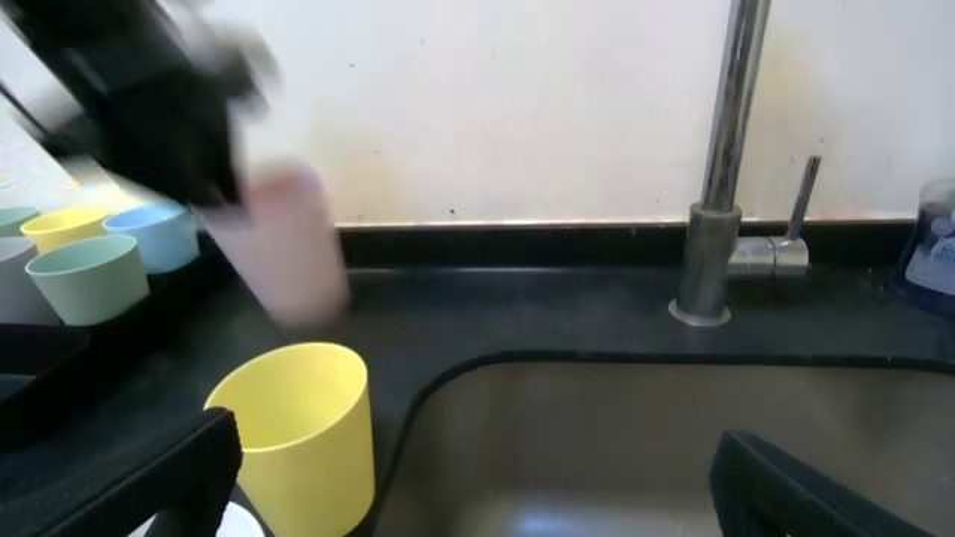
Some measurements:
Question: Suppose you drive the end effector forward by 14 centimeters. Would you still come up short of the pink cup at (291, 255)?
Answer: yes

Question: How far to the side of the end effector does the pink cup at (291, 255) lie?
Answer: It's 14.1 centimeters to the left.

